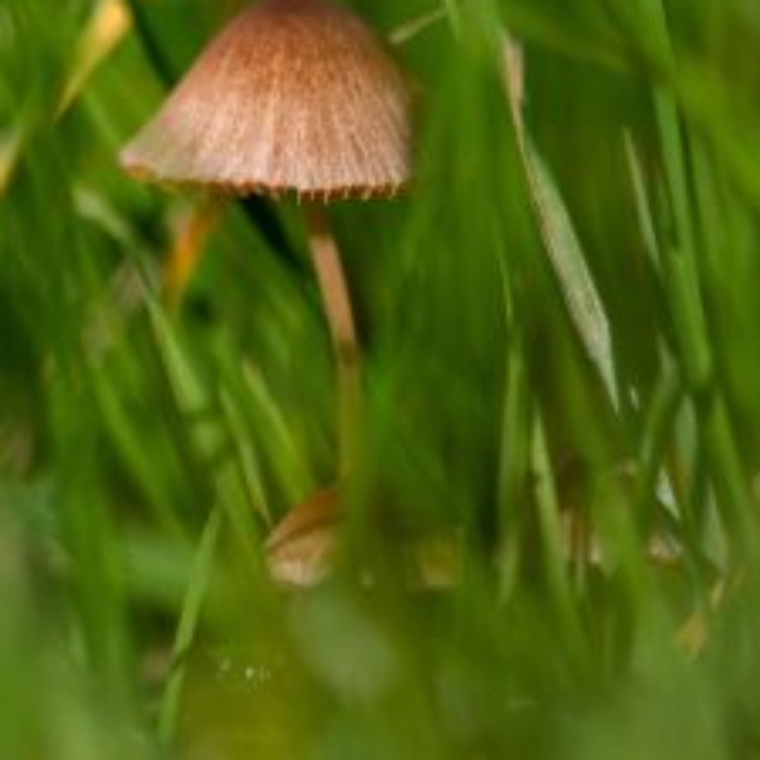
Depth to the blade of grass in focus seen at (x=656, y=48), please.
12.7 inches
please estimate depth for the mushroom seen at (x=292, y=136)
13.0 inches
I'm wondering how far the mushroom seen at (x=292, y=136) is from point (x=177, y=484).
1.0 inches
